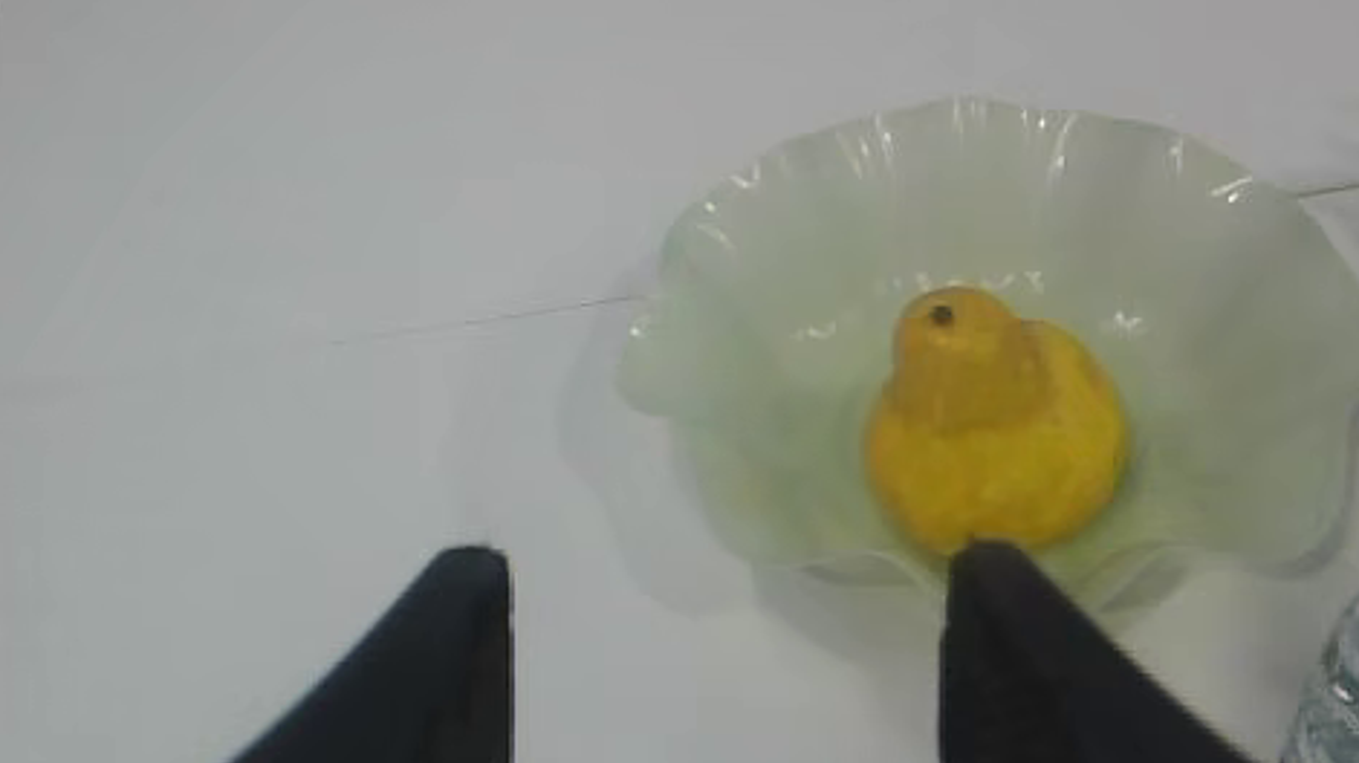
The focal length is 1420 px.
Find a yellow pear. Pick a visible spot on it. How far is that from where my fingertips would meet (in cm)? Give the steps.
Where the fingertips would meet: pixel (724, 646), depth ≈ 12.0 cm
Yellow pear: pixel (993, 434), depth ≈ 38.3 cm
Ahead = object depth - fingertip depth = 38.3 - 12.0 = 26.3 cm
Right of the fingertips ≈ 7.7 cm
Down from the fingertips ≈ 1.2 cm
Total distance = √(ahead² + right² + down²) = √(26.3² + 7.7² + 1.2²) = 27.4 cm
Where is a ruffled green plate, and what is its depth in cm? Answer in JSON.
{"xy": [770, 247], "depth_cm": 48.3}
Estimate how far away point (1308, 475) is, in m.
0.388
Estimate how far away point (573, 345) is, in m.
0.510
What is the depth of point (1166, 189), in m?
0.472
